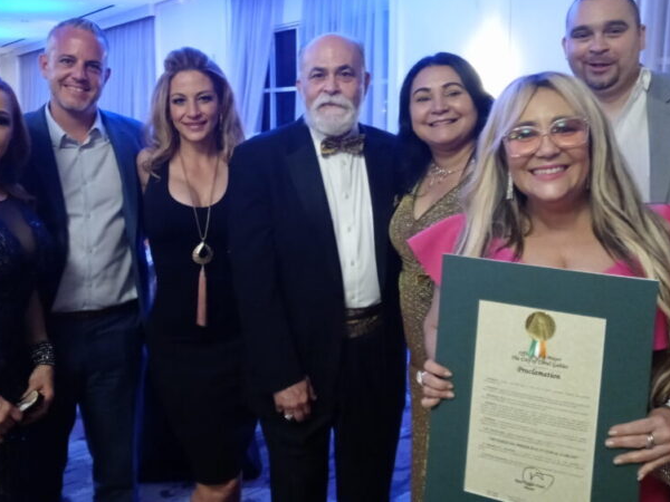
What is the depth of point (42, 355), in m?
1.505
